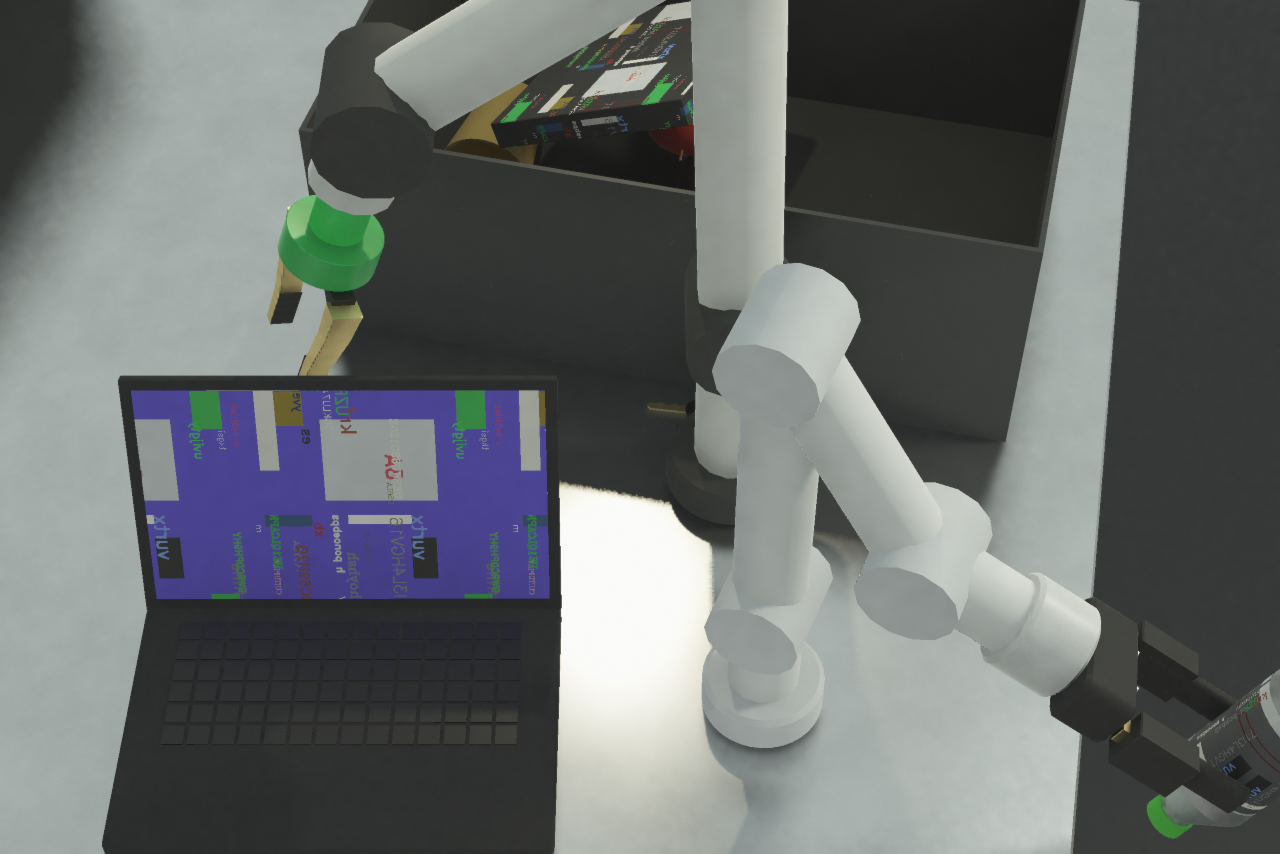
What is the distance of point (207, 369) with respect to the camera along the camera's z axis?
5.917ft

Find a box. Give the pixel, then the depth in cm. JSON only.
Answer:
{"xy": [610, 85], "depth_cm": 180.9}

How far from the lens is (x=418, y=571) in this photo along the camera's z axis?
5.260 ft

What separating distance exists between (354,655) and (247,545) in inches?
4.64

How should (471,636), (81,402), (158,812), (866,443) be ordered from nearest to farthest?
(866,443)
(158,812)
(471,636)
(81,402)

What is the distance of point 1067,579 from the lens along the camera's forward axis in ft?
5.420

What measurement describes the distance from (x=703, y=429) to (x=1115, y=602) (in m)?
0.964

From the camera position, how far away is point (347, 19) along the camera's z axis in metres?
2.127

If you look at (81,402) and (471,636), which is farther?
(81,402)

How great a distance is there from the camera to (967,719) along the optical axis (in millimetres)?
1565

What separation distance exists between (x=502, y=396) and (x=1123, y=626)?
47.6 centimetres

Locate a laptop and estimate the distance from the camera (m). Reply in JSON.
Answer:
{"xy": [343, 615], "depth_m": 1.615}

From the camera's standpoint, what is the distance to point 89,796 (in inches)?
59.90

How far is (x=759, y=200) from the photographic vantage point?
145.3 centimetres

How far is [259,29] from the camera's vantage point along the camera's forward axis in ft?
6.942

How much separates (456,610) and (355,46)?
451 mm

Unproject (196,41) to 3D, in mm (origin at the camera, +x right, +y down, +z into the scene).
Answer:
(-449, -390, 2103)

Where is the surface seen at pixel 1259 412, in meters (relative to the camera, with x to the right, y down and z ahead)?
(0.787, -0.018, 2.642)

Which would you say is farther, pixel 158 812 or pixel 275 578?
pixel 275 578
